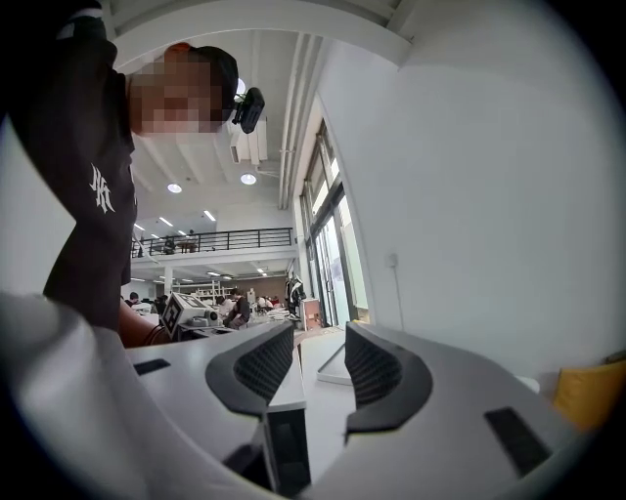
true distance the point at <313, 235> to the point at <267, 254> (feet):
6.8
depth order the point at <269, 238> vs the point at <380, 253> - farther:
point at <269, 238>
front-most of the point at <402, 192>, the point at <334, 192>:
point at <402, 192>
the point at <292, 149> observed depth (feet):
11.5
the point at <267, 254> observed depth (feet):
16.2
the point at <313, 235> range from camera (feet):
12.3
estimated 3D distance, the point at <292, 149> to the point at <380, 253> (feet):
12.6
